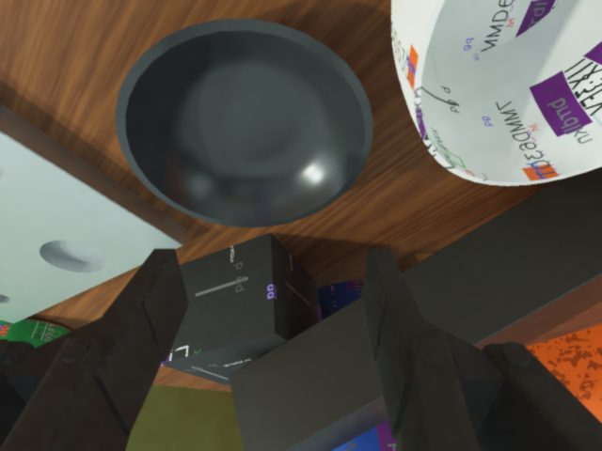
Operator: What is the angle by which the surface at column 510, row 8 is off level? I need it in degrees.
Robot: 0
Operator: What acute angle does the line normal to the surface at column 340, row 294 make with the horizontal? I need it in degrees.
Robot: 2
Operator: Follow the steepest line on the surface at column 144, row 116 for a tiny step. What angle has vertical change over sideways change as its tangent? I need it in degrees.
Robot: 54
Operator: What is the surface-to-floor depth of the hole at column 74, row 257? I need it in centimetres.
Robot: 0.7
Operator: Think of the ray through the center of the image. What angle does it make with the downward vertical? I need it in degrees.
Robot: 52
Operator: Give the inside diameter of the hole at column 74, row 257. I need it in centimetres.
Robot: 3.2
